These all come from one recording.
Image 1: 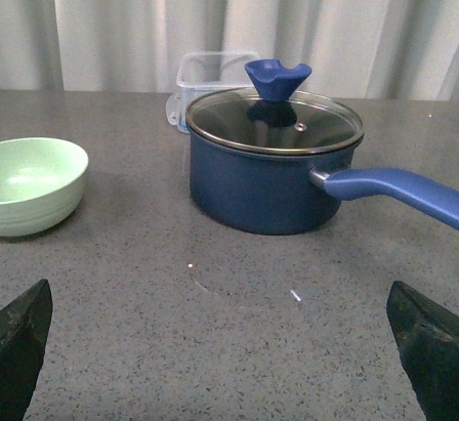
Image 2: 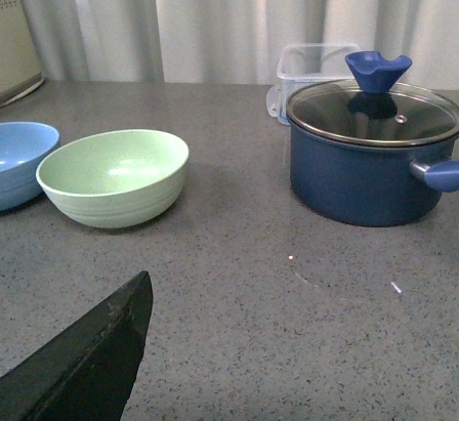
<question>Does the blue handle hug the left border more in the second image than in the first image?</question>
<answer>no</answer>
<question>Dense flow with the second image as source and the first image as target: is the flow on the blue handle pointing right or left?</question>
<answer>left</answer>
